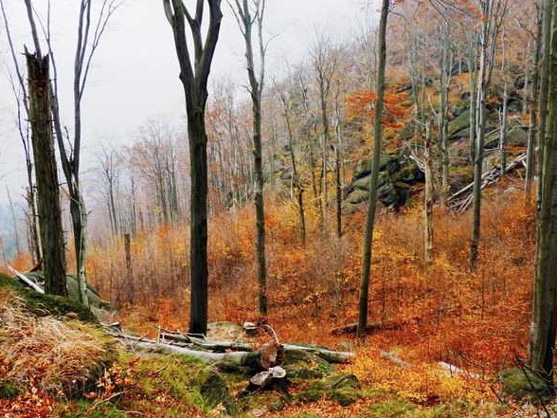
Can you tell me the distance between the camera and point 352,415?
4814 mm

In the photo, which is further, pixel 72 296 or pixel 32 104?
pixel 72 296

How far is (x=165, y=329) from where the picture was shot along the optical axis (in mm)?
6669

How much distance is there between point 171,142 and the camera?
39.2 metres

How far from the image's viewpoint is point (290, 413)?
4.82 m

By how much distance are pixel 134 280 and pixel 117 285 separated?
0.99m

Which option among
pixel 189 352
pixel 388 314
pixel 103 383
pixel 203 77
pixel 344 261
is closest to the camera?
pixel 103 383

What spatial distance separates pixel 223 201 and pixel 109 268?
13975mm

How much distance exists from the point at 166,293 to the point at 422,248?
13372 mm

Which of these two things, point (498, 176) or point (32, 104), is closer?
point (32, 104)

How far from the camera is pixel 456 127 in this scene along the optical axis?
2491 centimetres

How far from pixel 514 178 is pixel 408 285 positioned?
10630 mm

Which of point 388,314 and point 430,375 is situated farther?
point 388,314

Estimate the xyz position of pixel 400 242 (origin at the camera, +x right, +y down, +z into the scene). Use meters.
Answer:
(5.54, 1.51, 16.09)

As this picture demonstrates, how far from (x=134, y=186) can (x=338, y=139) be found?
98.4 ft

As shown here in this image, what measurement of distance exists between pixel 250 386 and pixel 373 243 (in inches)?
458

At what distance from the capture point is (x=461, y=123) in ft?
81.7

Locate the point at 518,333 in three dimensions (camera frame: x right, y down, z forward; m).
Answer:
(5.54, 2.87, 8.25)

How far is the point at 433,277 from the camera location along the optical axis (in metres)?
13.1

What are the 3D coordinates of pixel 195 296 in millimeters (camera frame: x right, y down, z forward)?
(-1763, 1847, 7320)

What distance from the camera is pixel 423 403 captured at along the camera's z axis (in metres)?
5.37

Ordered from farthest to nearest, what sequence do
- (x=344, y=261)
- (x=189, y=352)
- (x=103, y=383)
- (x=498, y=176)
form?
(x=498, y=176)
(x=344, y=261)
(x=189, y=352)
(x=103, y=383)

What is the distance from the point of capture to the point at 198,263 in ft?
23.9
